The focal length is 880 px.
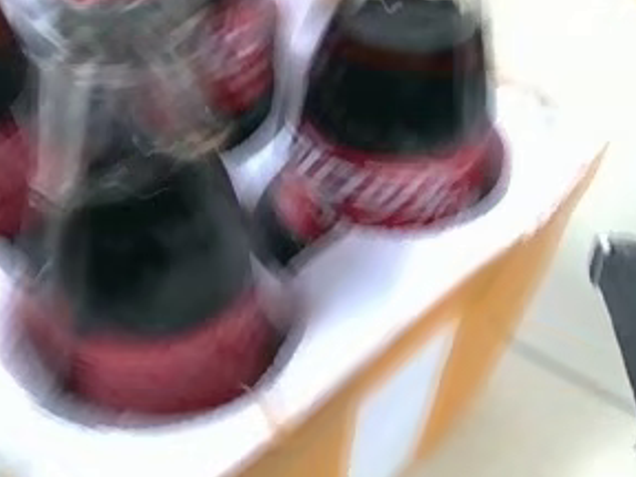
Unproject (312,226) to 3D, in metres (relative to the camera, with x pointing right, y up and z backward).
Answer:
(-0.002, 0.003, -0.212)

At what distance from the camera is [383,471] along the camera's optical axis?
25.1cm

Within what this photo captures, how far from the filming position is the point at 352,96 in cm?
19.8

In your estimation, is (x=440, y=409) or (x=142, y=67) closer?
(x=142, y=67)

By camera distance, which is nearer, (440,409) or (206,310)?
(206,310)

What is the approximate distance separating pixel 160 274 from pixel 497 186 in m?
0.097

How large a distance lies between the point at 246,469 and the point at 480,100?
0.324 feet

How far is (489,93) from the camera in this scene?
213 mm

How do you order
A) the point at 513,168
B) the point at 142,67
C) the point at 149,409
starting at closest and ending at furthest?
the point at 142,67 < the point at 149,409 < the point at 513,168

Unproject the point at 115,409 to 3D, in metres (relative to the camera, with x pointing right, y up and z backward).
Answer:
(-0.039, -0.034, -0.168)

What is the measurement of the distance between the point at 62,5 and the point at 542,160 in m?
0.137

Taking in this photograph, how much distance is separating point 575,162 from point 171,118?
0.120m

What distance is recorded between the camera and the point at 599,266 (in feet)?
0.375

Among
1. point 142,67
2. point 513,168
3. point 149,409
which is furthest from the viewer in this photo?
point 513,168

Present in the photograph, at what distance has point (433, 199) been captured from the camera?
20.9 centimetres

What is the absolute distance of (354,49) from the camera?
7.68 inches

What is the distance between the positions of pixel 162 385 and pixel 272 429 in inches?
0.89

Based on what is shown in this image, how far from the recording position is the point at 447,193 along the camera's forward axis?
209 mm

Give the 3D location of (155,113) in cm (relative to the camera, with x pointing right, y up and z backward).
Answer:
(-2.7, 2.1, -14.5)

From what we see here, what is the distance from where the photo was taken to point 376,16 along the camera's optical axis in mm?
193

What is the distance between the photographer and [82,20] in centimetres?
13.1

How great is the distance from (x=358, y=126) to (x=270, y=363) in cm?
5.7
